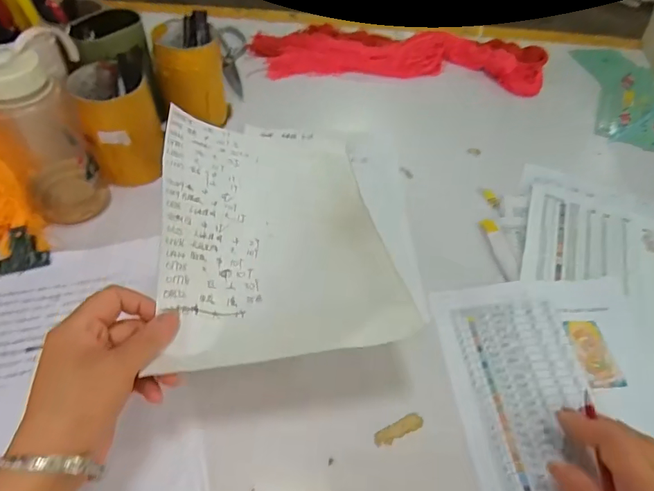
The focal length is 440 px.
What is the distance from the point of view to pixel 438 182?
0.583 m

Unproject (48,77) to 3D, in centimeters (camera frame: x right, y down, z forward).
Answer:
(-26.4, -15.9, 41.9)

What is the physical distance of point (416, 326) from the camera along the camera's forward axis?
0.351 m

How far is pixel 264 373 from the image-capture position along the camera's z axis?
0.401 meters

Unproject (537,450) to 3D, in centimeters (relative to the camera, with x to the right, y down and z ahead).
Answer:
(17.7, 17.2, 37.2)

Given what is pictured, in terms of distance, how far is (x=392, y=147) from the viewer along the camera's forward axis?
629mm

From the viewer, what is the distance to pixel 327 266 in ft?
1.348

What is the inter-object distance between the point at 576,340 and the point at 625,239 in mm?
173

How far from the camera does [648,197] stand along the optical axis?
58.0 cm

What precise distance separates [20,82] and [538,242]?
55.3cm

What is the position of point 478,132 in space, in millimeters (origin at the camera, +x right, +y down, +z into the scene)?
(222, -166, 648)

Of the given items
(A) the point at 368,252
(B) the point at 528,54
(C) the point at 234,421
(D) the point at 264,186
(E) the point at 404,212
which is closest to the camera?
(C) the point at 234,421

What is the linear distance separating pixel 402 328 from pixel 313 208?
17.0cm

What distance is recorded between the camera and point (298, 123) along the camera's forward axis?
0.656 m

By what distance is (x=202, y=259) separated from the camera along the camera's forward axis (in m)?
0.393

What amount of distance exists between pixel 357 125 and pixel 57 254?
0.425 meters

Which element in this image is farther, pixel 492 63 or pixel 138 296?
pixel 492 63

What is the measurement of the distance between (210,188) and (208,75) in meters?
0.209

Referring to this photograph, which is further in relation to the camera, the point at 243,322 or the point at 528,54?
the point at 528,54

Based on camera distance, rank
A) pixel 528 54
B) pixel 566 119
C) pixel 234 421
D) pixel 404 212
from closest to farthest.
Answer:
pixel 234 421 < pixel 404 212 < pixel 566 119 < pixel 528 54

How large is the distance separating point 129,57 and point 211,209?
7.94 inches

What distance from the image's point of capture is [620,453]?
31.2cm

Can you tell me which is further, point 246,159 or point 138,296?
point 246,159
